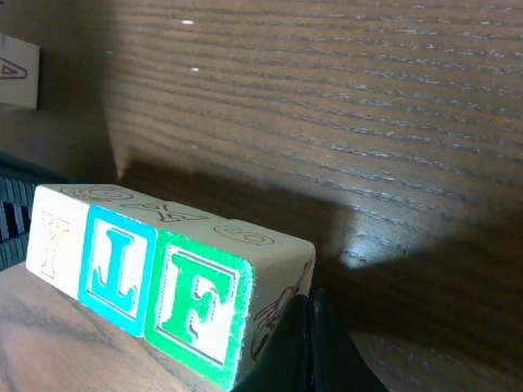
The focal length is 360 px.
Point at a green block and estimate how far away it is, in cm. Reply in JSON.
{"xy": [200, 291], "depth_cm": 8.2}
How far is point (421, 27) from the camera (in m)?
0.09
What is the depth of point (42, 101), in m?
0.17
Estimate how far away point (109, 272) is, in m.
0.10
